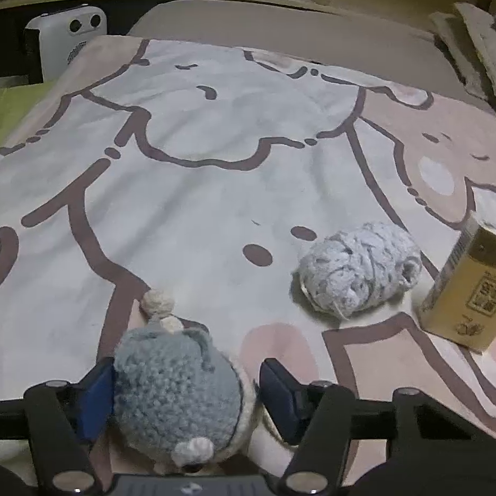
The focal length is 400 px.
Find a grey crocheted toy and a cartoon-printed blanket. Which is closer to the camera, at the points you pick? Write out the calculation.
Grey crocheted toy: at (183, 403), depth ≈ 11.9 cm
Cartoon-printed blanket: at (189, 170), depth ≈ 29.5 cm
Compare the depths: 11.9 < 29.5
Answer: grey crocheted toy
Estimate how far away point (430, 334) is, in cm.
20.8
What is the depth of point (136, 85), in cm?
39.9
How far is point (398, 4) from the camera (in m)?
0.947
